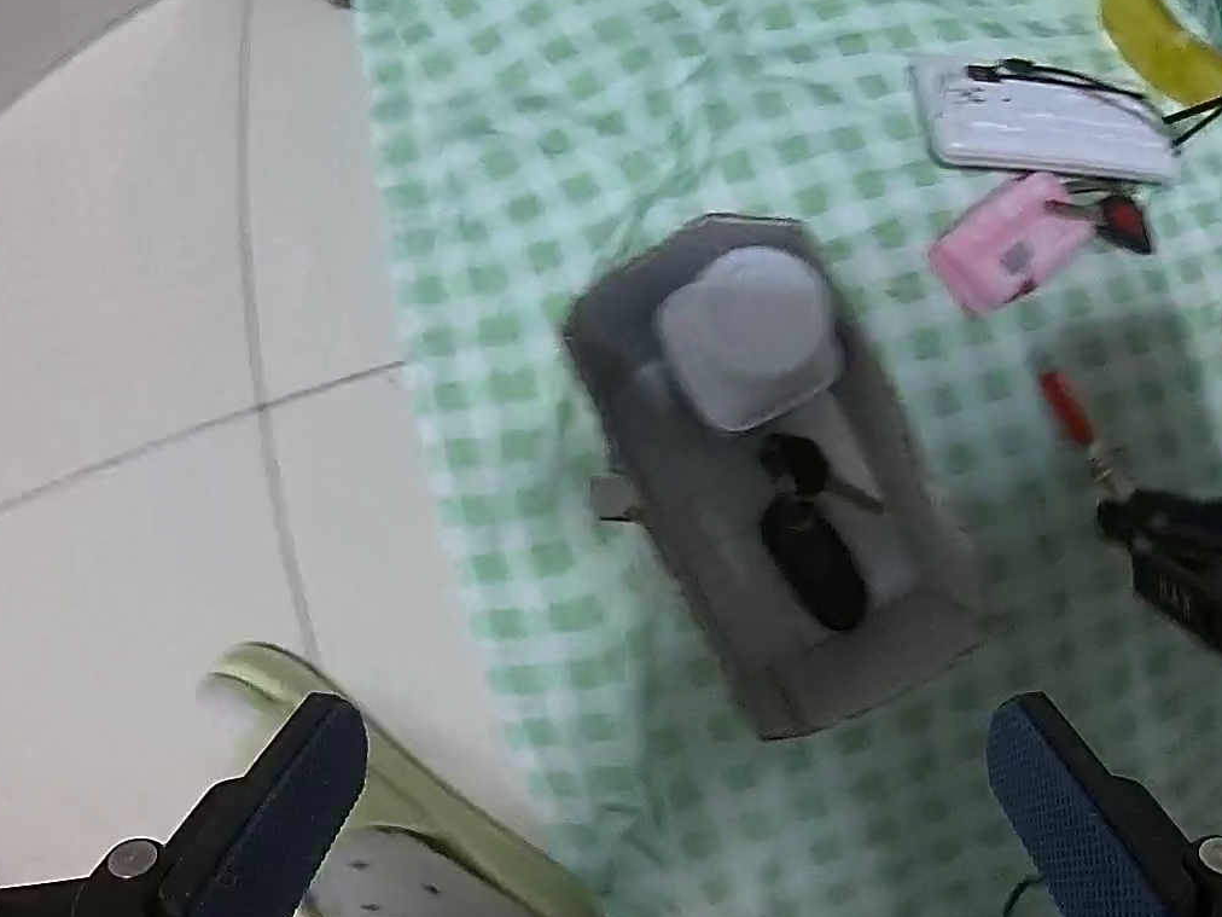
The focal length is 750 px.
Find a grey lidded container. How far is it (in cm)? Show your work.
Location: (744, 347)
Endpoints: (673, 376), (832, 294)
Size in pixels = √((832 − 673)² + (376 − 294)²) = 179 px
True size ≈ 5.3 cm
Distance from the camera = focal length × true size ÷ size in pixels = 750 × 5.3 ÷ 179 = 22.2 cm
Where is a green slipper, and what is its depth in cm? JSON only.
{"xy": [473, 834], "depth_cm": 34.1}
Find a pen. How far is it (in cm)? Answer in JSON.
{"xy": [1074, 416], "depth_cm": 34.4}
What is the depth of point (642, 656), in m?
0.352
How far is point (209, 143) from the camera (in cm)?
36.6
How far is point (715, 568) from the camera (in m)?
0.347
